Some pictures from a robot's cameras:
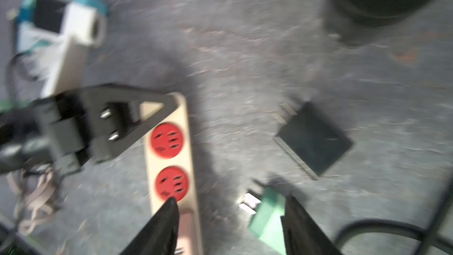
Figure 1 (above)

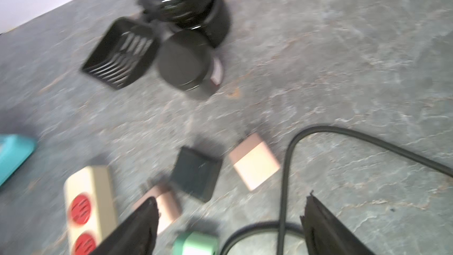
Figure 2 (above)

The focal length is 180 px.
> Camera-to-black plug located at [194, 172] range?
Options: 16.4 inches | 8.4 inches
8.4 inches
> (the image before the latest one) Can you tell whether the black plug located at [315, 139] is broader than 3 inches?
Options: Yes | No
No
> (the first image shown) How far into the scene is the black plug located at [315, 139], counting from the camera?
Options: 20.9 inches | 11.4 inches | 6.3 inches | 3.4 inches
6.3 inches
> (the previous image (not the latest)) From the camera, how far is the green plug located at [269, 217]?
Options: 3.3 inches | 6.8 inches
6.8 inches
